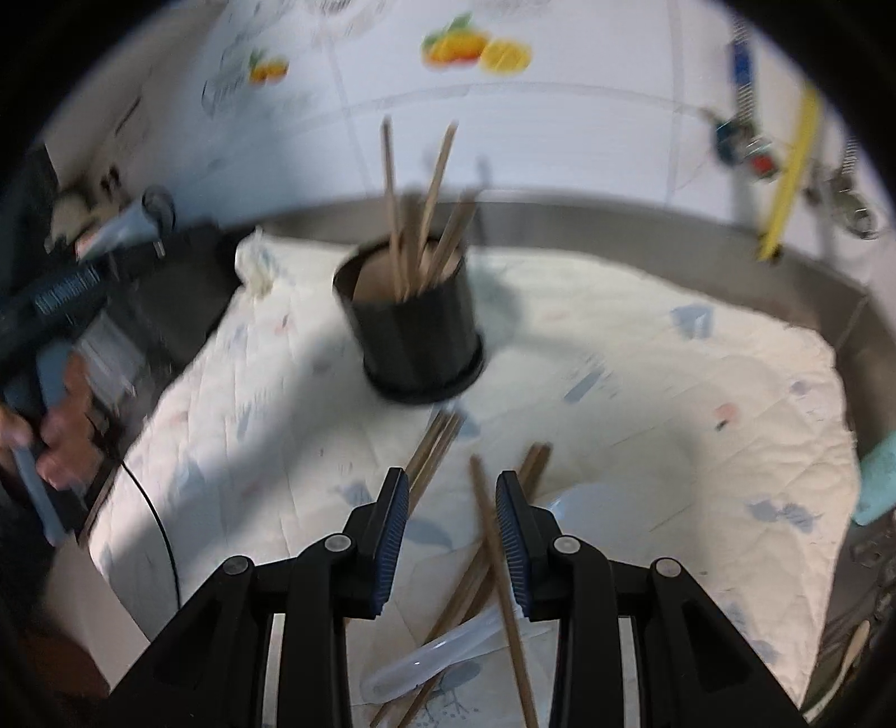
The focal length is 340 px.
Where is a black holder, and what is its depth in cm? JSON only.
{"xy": [421, 345], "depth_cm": 24.4}
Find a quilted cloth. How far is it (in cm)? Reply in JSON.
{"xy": [701, 413], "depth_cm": 23.7}
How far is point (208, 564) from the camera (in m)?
0.217
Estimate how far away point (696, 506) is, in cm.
19.5
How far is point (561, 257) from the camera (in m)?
0.318
